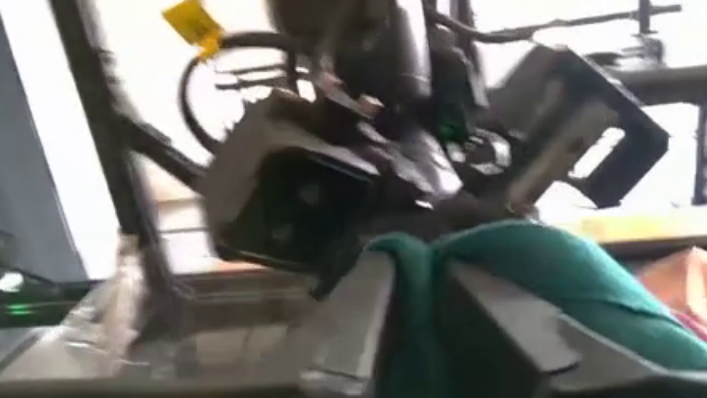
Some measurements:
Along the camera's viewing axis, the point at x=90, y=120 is 52.0 cm out.
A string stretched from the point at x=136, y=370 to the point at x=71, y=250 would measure 212.3 cm.
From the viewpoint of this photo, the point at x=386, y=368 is 7.8 cm away.
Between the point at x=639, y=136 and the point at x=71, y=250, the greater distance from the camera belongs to the point at x=71, y=250.
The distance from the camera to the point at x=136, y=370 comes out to 50.9 cm.
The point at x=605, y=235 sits 57.9 cm from the camera.
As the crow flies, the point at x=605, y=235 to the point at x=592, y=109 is 48.0 cm.
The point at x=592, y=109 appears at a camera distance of 15.5 cm.
